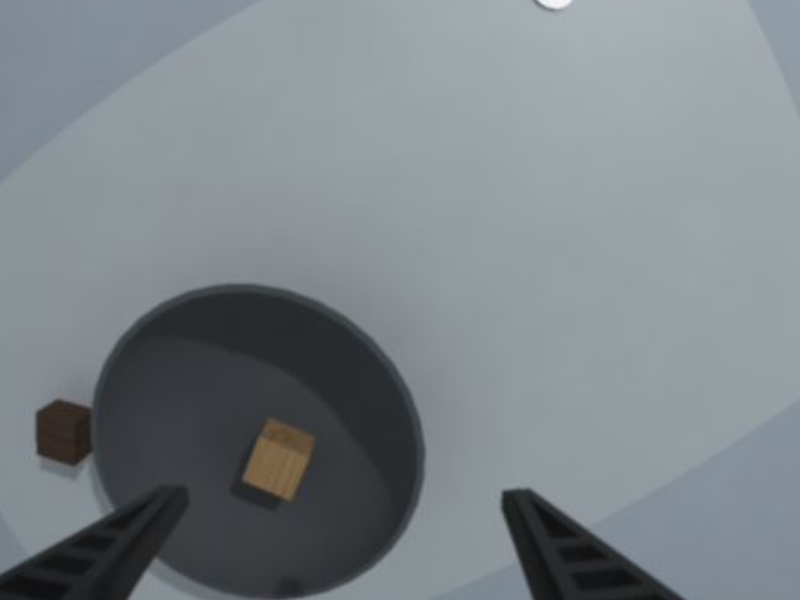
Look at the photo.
- What forward distance along the gripper's axis separates the fingertips from the cube at (64,431)? No need to be exact. Write numbers in words.
- four inches
- Give the along-axis distance from the fingertip plane to the cube at (279,459). No need to be exact. Write numbers in words.
- four inches
- So if I just push forward from here, do I pass within 1.5 inches of the bowl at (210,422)? Yes or no?
- no
- Relative to the fingertips, is pixel (337,417) or pixel (437,71) nearer?
- pixel (337,417)
- How deep is the bowl relative to the fingertips, in the gripper's pointing direction? No need to be exact. Write numbers in words.
- five inches
